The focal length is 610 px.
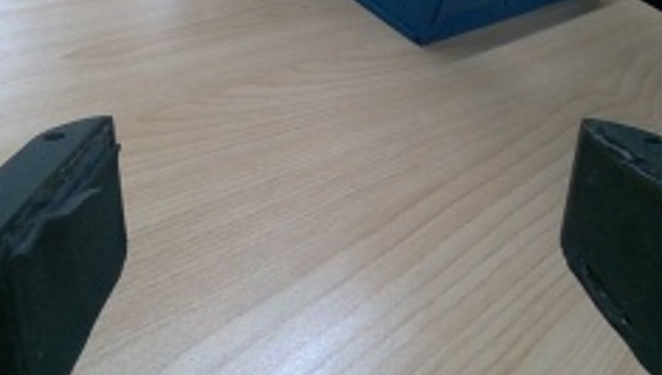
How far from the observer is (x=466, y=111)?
33.5 cm

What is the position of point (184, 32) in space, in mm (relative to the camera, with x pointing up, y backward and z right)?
(83, -320, -79)

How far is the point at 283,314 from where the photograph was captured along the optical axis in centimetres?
21.4

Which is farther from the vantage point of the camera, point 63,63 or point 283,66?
point 283,66

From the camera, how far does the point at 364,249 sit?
245 millimetres

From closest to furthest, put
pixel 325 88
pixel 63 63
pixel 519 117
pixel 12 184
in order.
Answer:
pixel 12 184 → pixel 63 63 → pixel 325 88 → pixel 519 117

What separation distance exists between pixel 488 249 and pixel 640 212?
0.178m

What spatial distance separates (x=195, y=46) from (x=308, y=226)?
12.8cm

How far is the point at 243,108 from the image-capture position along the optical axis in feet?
0.942

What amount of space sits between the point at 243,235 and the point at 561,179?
0.564 feet

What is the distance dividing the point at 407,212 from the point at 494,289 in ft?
0.155

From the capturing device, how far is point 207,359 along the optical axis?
0.637 ft

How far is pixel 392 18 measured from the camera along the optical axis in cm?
37.9

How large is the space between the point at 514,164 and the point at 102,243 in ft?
0.832

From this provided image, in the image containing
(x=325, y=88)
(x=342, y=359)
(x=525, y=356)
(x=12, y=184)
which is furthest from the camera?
(x=325, y=88)

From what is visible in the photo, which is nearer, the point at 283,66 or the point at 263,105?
the point at 263,105

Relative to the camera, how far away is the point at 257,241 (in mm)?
233

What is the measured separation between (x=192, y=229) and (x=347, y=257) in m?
0.060

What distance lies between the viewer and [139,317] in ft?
0.649

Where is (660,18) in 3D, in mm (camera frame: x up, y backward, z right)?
(142, -515, 275)

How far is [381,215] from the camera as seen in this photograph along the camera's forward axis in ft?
0.857

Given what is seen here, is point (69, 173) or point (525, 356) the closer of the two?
point (69, 173)

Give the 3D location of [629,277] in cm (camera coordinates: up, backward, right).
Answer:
(-1.3, -9.2, 4.4)
